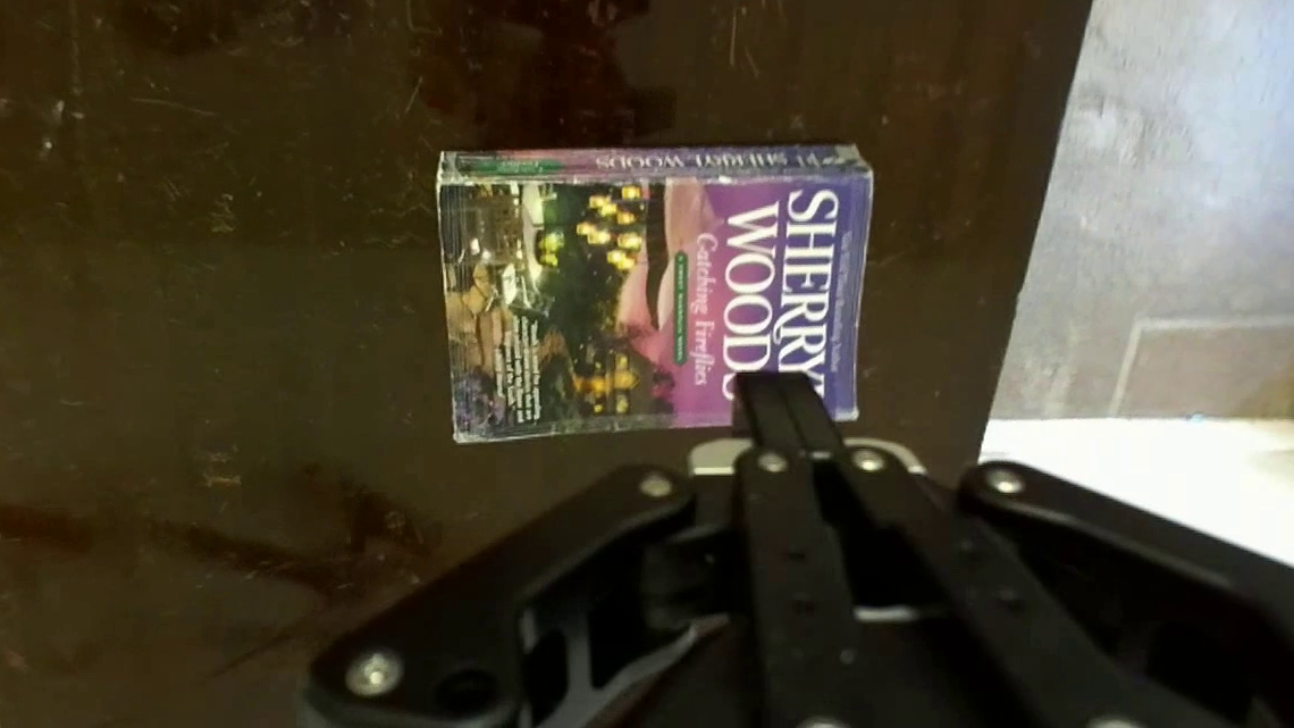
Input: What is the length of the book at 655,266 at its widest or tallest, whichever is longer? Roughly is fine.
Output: It's 17 cm long.
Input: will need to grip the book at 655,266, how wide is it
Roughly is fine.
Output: The book at 655,266: about 12 cm.
